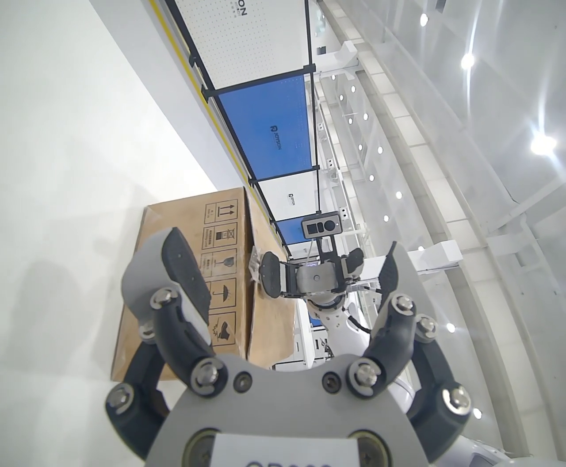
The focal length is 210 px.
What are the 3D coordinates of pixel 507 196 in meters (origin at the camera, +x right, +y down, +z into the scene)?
(3.928, -0.660, 3.521)

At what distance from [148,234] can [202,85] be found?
7.663 ft

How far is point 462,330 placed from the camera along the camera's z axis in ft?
15.029

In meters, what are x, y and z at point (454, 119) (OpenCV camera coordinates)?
(3.506, -2.415, 4.240)

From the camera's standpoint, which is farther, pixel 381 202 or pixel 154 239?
pixel 381 202

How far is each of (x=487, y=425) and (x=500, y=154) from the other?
543.9cm

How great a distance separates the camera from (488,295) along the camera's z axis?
4.085 metres

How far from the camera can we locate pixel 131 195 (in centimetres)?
29.9

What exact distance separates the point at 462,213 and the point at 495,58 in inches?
115.58

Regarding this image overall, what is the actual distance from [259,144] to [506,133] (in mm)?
4128

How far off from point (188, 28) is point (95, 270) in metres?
2.314

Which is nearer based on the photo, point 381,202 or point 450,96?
point 450,96

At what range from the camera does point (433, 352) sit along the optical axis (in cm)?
7.2

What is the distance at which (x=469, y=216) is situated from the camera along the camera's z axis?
4491 millimetres

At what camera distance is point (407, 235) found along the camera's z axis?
5.476 meters

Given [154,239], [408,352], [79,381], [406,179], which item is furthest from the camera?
[406,179]

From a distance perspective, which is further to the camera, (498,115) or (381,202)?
(381,202)

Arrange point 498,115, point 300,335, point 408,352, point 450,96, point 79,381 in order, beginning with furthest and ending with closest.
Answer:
1. point 450,96
2. point 498,115
3. point 300,335
4. point 79,381
5. point 408,352

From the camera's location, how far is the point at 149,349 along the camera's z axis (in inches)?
3.09

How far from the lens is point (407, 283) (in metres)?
0.091

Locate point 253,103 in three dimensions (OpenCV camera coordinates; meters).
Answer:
(-0.366, -1.386, 2.211)

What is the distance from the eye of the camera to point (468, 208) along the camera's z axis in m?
4.496

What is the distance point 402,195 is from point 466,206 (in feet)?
4.938
